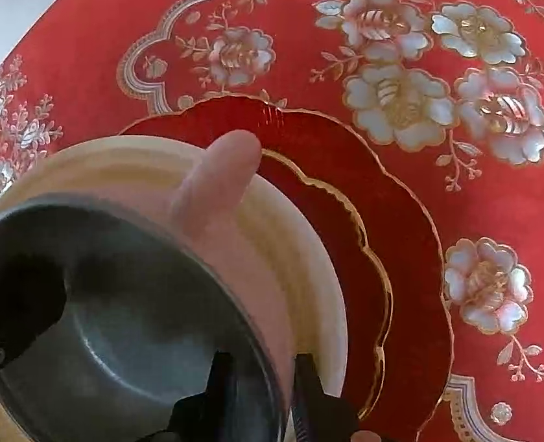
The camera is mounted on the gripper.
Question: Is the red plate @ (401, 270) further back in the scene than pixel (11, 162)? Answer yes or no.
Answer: No.

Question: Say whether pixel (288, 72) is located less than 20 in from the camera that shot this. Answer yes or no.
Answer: Yes.

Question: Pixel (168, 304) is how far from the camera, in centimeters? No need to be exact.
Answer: 13 cm.

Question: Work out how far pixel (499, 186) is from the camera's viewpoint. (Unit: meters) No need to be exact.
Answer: 0.18 m.

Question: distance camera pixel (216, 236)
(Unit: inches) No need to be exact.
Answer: 4 in.

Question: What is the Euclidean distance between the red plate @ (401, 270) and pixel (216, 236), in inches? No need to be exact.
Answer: 3 in.

